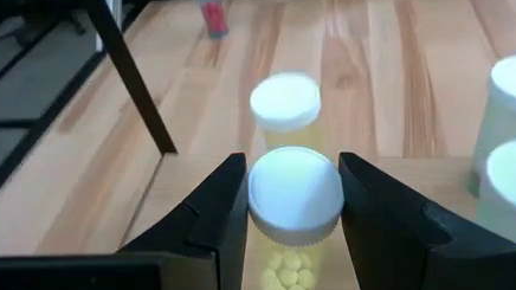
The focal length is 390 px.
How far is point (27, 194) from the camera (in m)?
0.278
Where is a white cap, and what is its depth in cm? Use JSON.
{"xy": [295, 178], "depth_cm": 10.0}
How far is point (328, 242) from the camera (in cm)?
16.4
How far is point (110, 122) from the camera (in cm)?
32.5
